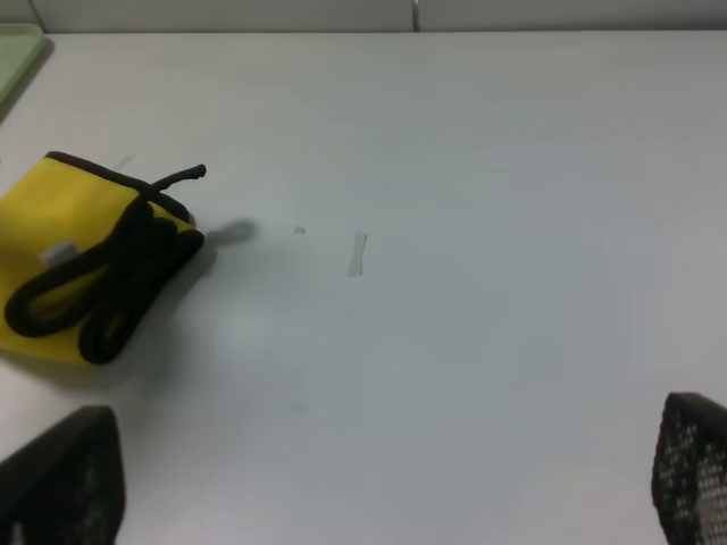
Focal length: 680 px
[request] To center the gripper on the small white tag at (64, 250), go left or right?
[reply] left
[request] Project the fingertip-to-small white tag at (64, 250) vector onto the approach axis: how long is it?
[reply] 234mm
